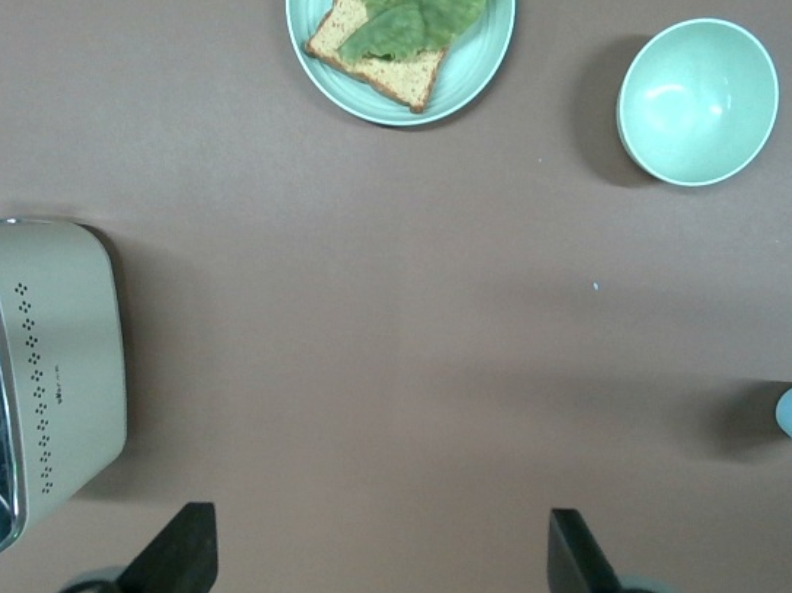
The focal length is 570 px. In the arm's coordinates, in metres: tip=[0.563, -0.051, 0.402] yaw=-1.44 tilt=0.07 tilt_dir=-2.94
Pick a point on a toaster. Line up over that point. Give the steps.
Toaster: pixel (37, 369)
Where the gripper would land: (406, 323)
Offset right in the image ≈ -0.279 m
Offset up in the image ≈ -0.007 m
Image right, in the arm's axes = (cos(yaw), sin(yaw)) = (cos(-1.44), sin(-1.44)) = (0.130, -0.991)
Image up, in the arm's axes = (-sin(yaw), cos(yaw)) = (0.991, 0.130)
Move = offset right × image right + offset up × image up = -0.279 × (0.130, -0.991) + (-0.007) × (0.991, 0.130) = (-0.043, 0.276) m
Target = tip + move = (0.563, -0.051) + (-0.043, 0.276) = (0.520, 0.225) m
Distance to move = √((-0.043)² + 0.276²) = 0.279 m
Lined up already (within 0.02 m)? 0.279 ≥ 0.02, so no
